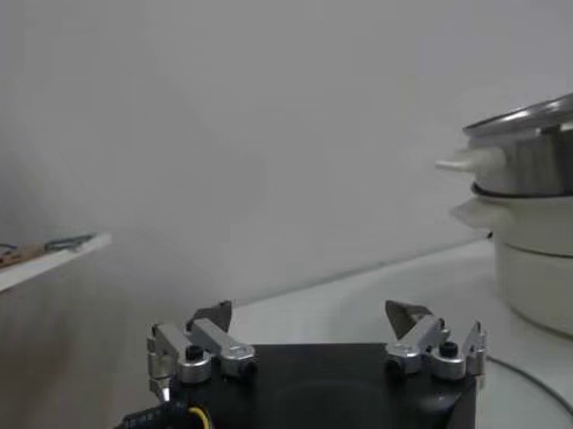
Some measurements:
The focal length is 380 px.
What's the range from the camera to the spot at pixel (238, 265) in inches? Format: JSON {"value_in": 29.9}
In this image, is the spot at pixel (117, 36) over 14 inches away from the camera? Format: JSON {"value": true}
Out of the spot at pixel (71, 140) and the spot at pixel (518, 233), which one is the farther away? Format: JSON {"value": "spot at pixel (71, 140)"}
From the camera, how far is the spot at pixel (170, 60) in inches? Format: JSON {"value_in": 27.8}
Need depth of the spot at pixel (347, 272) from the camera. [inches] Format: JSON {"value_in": 29.4}
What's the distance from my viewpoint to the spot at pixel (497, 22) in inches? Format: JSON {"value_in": 25.7}
